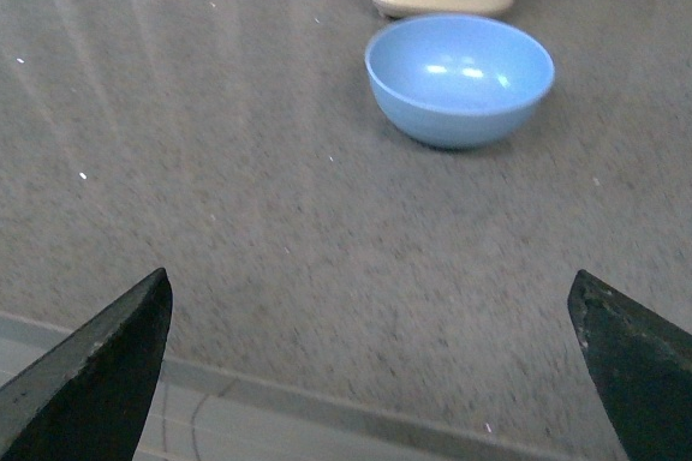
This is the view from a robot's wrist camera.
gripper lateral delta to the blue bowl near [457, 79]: 110 mm right
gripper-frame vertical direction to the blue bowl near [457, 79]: down
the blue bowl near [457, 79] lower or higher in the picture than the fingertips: higher
